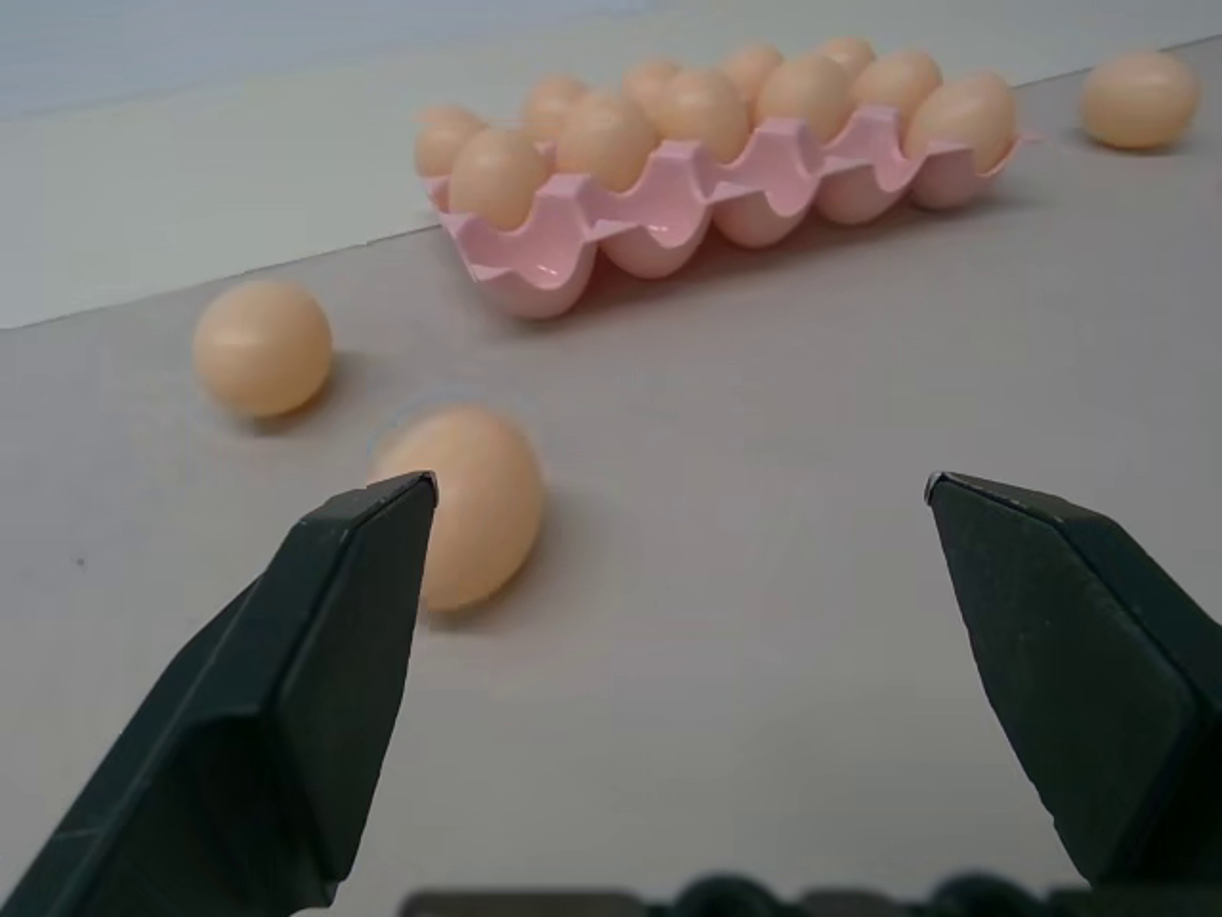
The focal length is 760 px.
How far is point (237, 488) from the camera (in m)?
0.216
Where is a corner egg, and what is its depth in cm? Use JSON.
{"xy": [974, 109], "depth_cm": 29.1}
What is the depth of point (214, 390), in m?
0.226
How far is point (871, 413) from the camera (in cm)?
21.6
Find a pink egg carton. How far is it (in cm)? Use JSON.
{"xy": [850, 180], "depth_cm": 27.7}
